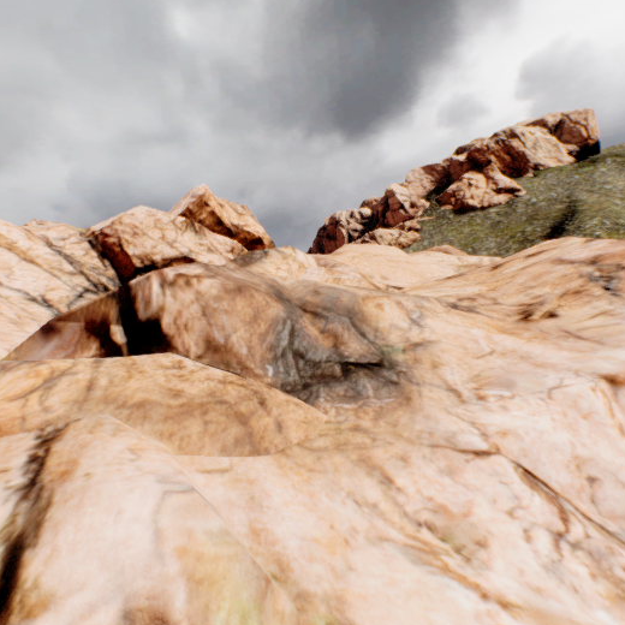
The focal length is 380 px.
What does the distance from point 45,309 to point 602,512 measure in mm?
18386

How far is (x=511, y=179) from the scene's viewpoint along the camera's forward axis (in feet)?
268

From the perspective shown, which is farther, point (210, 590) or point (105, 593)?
point (210, 590)

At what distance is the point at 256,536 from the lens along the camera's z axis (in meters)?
5.28

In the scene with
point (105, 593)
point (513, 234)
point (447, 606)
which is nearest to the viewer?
point (105, 593)

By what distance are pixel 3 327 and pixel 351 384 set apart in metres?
11.3

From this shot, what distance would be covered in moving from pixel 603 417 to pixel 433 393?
3.17 meters

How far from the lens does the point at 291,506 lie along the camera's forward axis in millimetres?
6051

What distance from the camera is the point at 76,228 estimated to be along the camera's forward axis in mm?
21979

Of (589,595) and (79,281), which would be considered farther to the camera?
(79,281)

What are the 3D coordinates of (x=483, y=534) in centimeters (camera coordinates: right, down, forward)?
(249, 326, 584)

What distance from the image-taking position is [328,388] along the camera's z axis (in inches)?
360

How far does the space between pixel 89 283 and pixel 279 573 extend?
18685 mm

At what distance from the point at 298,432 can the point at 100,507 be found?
434cm

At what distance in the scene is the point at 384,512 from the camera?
622cm

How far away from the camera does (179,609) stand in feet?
11.9

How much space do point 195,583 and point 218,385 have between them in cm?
450

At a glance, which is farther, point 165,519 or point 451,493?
point 451,493

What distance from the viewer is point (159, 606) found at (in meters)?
3.55

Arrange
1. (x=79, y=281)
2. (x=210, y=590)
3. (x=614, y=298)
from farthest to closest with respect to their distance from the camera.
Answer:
(x=79, y=281) → (x=614, y=298) → (x=210, y=590)

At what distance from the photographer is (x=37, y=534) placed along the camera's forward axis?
377 centimetres

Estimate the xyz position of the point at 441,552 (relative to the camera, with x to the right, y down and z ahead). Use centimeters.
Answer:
(178, 335, 551)

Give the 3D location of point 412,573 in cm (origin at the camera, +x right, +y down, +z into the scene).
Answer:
(127, 336, 504)
